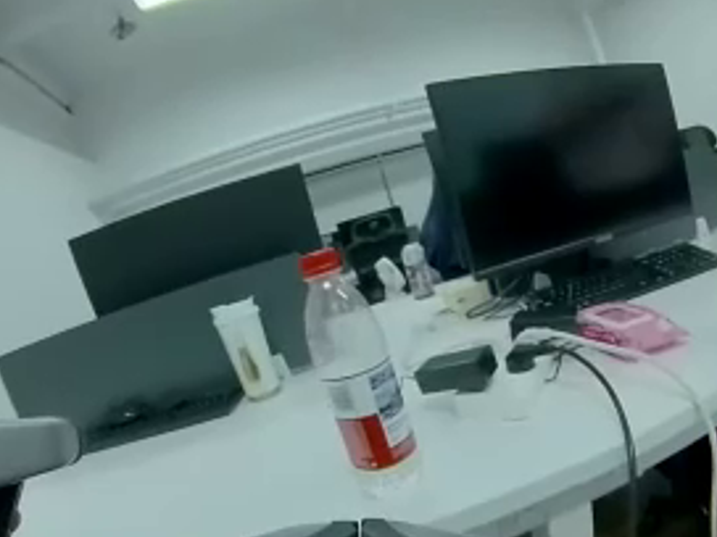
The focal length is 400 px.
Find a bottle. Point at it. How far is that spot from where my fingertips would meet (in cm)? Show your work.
Where the fingertips would meet: at (349, 517), depth ~ 10.7 cm
Bottle: at (359, 364), depth ~ 31.7 cm
Ahead = object depth - fingertip depth = 31.7 - 10.7 = 21.0 cm
Right of the fingertips ~ -0.5 cm
Down from the fingertips ~ -2.5 cm
Straight-line distance = sqrt(ahead**2 + right**2 + down**2) = sqrt(21.0**2 + (-0.5)**2 + (-2.5)**2) = 21.2 cm
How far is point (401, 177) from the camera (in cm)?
351.7
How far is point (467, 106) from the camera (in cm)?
64.3
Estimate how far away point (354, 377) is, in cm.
31.8
